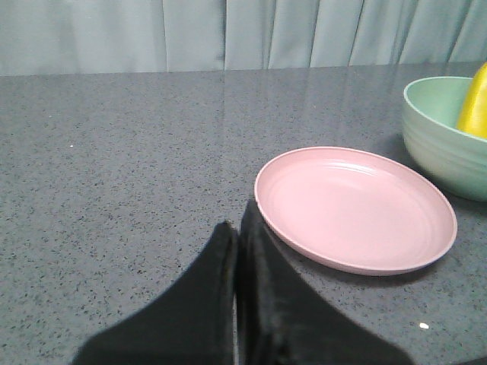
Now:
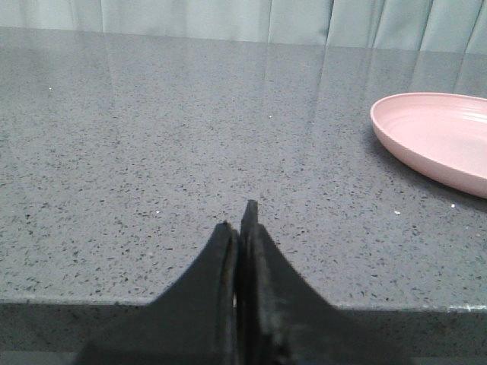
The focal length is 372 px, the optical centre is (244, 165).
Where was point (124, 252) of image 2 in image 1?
out of view
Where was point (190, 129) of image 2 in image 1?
[90, 224]
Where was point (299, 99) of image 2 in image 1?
[198, 157]
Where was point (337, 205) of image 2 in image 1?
hidden
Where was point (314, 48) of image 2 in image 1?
[213, 75]
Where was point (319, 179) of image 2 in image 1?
hidden
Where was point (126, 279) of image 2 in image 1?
out of view
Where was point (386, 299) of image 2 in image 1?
out of view
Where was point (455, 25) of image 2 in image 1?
[338, 41]
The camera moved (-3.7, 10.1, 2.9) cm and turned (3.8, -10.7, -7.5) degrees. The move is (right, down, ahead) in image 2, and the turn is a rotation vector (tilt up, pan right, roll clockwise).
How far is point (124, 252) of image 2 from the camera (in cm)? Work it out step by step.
Same point in image 1: out of view, so can't triangulate
Depth by eye ~ 20.6 cm
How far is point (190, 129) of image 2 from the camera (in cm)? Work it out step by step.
Same point in image 1: (90, 224)
Lens distortion: small
Without the rotation = (90, 224) rotated by (-3.8, 10.7, 7.5) degrees = (158, 230)
Parallax in y = 230 - 129 = 101 px
Pixels from centre = 230 - 165 = 65 px
Depth = (focal length * move down - pixels from centre * move ahead) / parallax = (372 * 10.1 - 65 * 2.9) / 101 = (3757.2 - 188.5) / 101 = 3568.7 / 101 = 35.3 cm
